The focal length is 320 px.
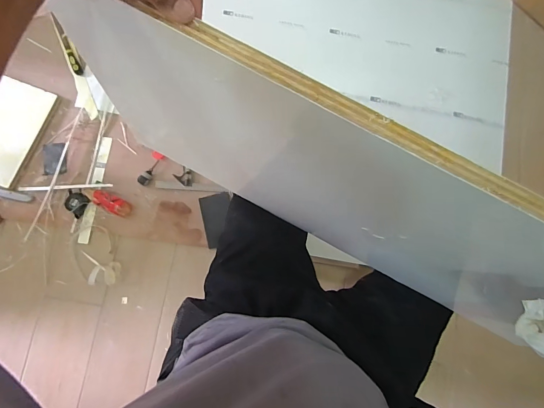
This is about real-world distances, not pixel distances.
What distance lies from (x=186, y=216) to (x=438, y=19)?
4.190ft

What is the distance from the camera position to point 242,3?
50.01 inches

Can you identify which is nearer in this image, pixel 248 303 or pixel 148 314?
pixel 248 303

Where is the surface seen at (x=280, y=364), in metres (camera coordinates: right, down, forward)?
(0.009, 0.176, 0.349)

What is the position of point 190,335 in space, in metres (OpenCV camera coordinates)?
(-0.134, 0.217, 0.528)

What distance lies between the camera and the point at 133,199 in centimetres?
115.0

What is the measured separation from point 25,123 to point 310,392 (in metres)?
1.351

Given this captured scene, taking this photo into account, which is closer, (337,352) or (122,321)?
(337,352)

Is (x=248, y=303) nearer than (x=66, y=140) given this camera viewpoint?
Yes

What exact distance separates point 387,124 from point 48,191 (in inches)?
49.03

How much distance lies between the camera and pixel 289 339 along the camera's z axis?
1.350 feet

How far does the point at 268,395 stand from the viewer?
0.294 metres

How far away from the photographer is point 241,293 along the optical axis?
1.743ft

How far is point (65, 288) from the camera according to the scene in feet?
3.663

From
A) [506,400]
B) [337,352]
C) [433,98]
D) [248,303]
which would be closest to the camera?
[337,352]

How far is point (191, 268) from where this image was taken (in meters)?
1.114

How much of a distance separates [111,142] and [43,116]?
0.265m

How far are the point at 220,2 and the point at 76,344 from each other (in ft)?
4.507

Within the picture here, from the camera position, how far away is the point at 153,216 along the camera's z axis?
115.0cm

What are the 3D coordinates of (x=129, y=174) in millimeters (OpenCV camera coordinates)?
(-516, -105, 1167)

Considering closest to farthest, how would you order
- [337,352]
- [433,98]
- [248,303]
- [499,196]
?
[499,196] → [337,352] → [248,303] → [433,98]

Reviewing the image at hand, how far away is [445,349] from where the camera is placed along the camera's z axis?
1.201 metres

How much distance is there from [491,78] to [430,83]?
0.244m
